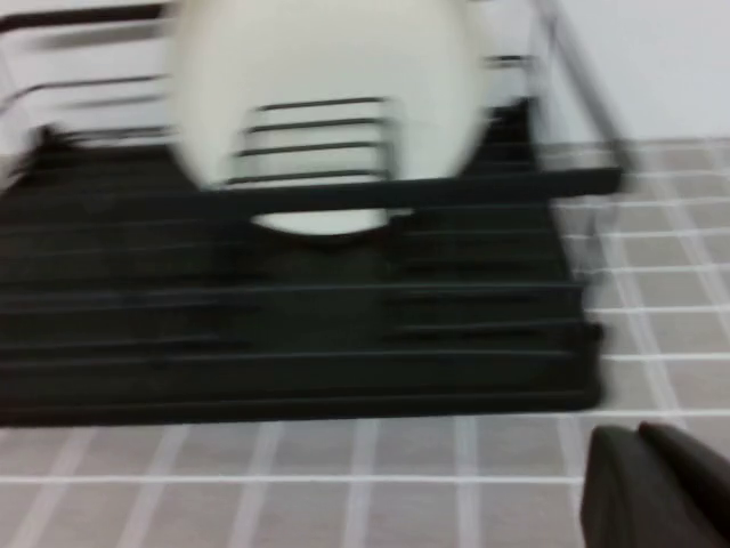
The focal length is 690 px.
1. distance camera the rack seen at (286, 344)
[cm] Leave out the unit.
41.7
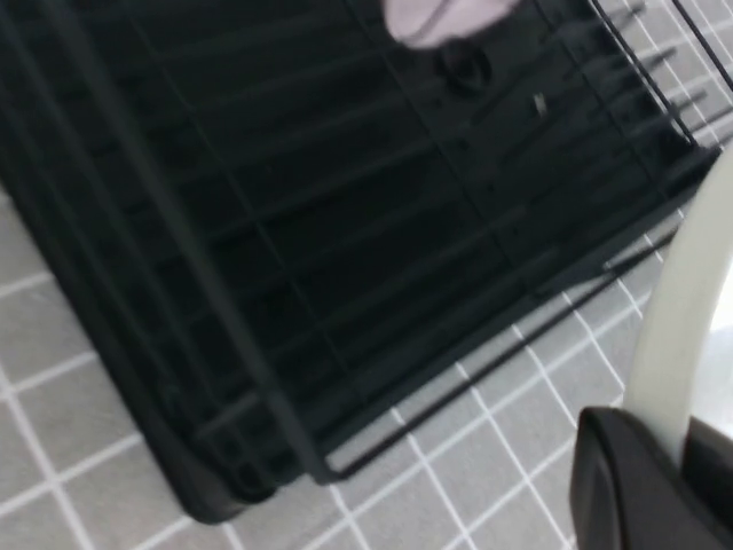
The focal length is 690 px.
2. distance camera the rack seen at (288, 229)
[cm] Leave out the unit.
33.1
